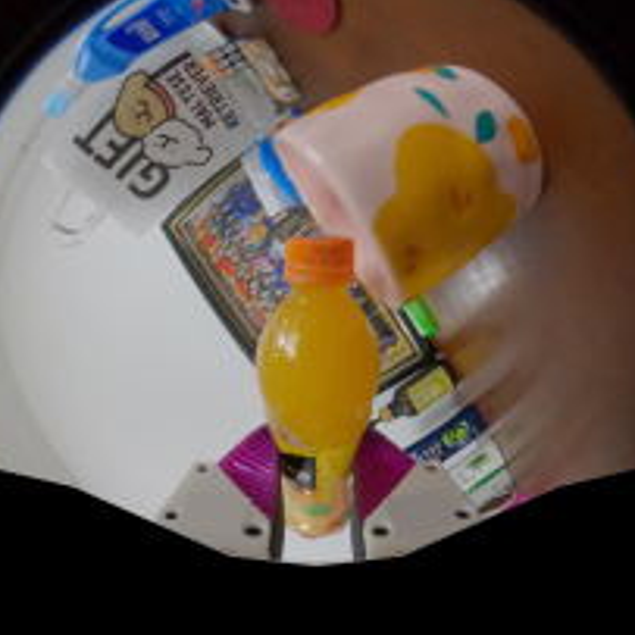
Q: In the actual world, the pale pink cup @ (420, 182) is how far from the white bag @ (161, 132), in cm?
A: 44.8 centimetres
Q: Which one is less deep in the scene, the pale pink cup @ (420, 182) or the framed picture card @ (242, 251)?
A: the pale pink cup
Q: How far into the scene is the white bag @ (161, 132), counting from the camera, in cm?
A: 30.3 centimetres
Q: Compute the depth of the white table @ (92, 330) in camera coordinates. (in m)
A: 0.686 metres
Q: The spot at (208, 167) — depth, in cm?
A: 41.0 centimetres
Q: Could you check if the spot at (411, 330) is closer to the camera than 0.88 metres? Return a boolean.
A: true
